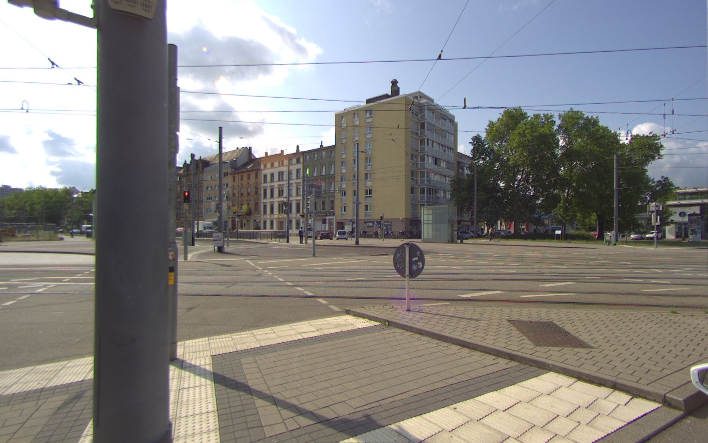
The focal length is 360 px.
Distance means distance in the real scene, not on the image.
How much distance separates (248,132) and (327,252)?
51.5 ft

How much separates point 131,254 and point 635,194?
225ft

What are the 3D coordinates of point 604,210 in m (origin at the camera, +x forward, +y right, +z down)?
(57.62, 39.32, -2.14)

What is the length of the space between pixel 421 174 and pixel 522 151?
56.2ft

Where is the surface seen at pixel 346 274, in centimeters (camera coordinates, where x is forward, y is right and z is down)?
(1123, -32, 148)

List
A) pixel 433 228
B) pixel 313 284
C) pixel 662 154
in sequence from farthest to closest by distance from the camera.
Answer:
pixel 662 154 > pixel 433 228 > pixel 313 284

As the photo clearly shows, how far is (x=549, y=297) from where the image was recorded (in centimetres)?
785

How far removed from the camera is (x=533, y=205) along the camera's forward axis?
64667mm

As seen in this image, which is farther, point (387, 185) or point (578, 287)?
point (387, 185)

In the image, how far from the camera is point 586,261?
16.4 m

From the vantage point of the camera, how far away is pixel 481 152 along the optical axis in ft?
199

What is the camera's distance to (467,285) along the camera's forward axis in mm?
9376

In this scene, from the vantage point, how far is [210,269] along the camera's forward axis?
40.0ft

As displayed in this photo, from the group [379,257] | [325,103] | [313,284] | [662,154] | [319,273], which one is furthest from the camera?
[662,154]

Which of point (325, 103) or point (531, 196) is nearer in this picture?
point (325, 103)

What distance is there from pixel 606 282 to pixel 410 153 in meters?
52.4

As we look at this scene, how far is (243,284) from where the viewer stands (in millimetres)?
9222

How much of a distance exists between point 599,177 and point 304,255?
52.6 metres

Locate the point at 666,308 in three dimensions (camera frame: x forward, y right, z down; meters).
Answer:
(6.21, 5.29, 1.38)

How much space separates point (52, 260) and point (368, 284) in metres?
13.2

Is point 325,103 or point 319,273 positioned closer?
point 325,103

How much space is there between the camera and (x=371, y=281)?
983cm

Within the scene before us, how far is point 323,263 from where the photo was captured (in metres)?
14.5
